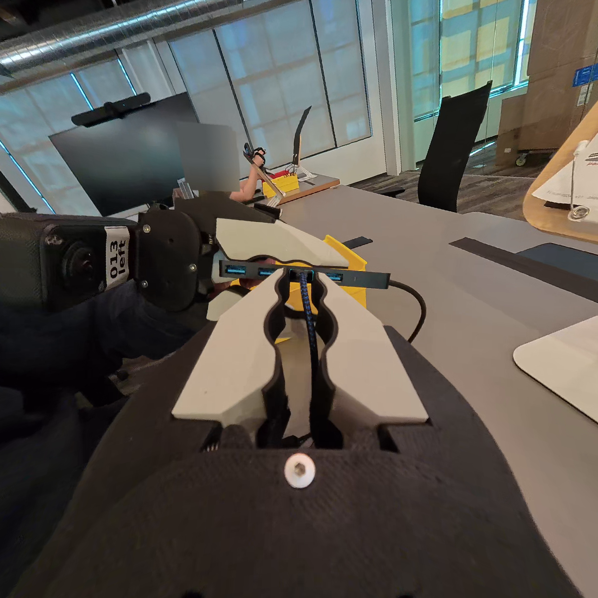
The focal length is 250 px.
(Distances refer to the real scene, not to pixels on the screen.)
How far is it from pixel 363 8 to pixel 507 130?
9.609 feet

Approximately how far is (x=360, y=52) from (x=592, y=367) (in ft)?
18.686

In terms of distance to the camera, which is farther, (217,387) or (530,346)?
(530,346)

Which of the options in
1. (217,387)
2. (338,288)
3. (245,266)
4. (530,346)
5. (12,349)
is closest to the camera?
(217,387)

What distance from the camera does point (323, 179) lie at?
2.045 meters

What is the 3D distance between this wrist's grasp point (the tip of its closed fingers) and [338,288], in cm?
4.2

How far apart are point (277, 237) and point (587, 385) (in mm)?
359

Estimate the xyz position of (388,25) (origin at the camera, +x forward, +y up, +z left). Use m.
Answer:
(3.734, 4.072, -1.337)

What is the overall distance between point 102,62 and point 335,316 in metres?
5.444

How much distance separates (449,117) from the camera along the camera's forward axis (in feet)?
3.645

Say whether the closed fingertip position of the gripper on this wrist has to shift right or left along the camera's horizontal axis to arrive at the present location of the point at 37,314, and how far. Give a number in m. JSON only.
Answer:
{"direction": "left", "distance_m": 0.303}

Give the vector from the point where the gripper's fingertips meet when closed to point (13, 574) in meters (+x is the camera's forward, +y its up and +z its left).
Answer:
(0.039, -0.225, 0.218)

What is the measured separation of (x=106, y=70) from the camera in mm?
3520

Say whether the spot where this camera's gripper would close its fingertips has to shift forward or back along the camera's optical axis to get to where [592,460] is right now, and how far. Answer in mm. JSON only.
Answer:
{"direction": "forward", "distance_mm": 66}

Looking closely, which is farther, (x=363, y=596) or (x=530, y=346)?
(x=530, y=346)

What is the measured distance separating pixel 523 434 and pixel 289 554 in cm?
31.8

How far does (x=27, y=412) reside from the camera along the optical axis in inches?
10.49

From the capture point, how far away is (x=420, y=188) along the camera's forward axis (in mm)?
1358

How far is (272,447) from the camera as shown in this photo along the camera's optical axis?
29.7 centimetres

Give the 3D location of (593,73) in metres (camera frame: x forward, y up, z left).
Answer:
(2.270, 2.036, -2.661)

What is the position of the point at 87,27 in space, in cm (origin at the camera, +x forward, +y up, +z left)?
(298.2, 323.0, 251.2)

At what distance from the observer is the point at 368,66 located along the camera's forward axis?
4.189m

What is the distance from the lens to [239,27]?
3722 millimetres

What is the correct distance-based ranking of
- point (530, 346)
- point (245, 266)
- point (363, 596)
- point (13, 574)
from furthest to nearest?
point (530, 346)
point (13, 574)
point (245, 266)
point (363, 596)

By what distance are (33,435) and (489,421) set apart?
1.555ft

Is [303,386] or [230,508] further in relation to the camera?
[303,386]

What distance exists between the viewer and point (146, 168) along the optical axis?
317.8 centimetres
